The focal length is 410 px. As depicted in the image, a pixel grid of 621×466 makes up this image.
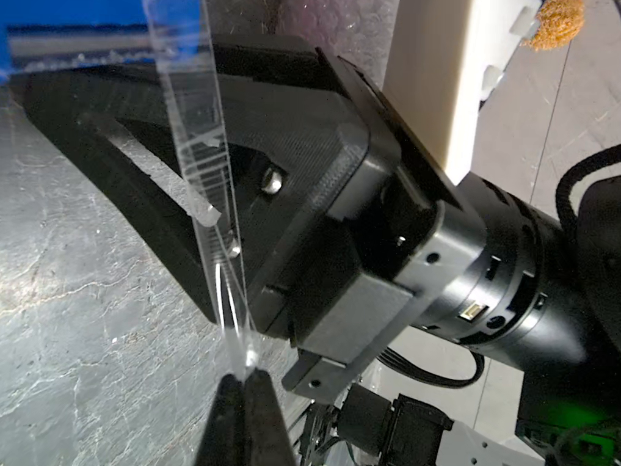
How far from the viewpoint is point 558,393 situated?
18.4 centimetres

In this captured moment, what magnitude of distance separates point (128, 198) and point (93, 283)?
66 mm

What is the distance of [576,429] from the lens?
0.583 ft

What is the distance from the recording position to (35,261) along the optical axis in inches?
4.91

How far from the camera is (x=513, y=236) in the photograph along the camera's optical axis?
14.5 centimetres

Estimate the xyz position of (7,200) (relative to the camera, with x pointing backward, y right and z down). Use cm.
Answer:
(-11.0, -9.1, -0.9)

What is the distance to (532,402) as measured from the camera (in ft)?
0.640

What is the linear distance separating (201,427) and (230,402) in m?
0.203

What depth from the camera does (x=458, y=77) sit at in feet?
0.330

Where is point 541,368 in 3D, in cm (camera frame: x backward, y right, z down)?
(-17.8, 8.4, 4.5)

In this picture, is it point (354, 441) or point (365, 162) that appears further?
point (354, 441)

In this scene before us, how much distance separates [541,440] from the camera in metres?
0.196

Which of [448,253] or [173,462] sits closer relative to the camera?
[448,253]

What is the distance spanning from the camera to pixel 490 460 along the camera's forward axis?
48.1cm

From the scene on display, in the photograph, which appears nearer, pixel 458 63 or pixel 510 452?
pixel 458 63

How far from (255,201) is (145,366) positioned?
0.444 ft

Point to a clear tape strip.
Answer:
[198,135]
